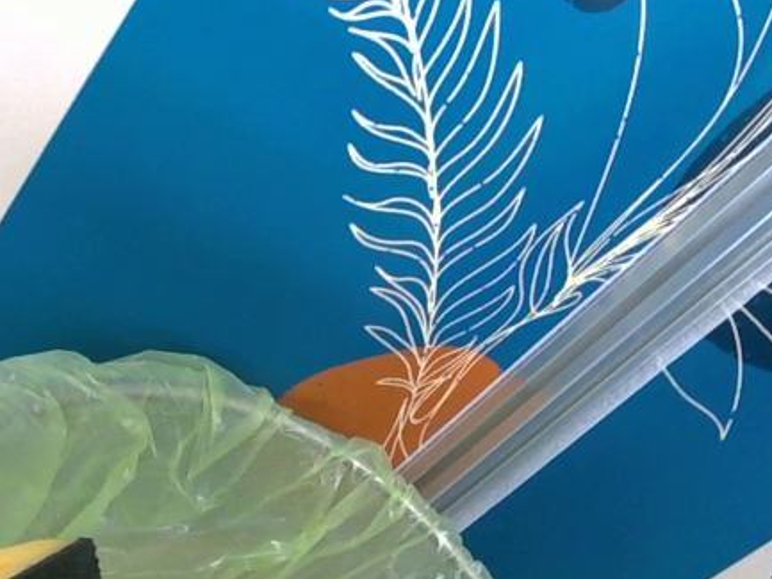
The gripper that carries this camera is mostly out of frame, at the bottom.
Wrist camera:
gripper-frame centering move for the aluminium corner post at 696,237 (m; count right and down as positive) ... 0.13, 0.04
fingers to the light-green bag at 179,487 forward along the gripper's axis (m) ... 0.14
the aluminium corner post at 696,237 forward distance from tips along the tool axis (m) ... 0.26
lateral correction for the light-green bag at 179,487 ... left
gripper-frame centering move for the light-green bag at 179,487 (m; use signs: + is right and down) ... -0.10, 0.11
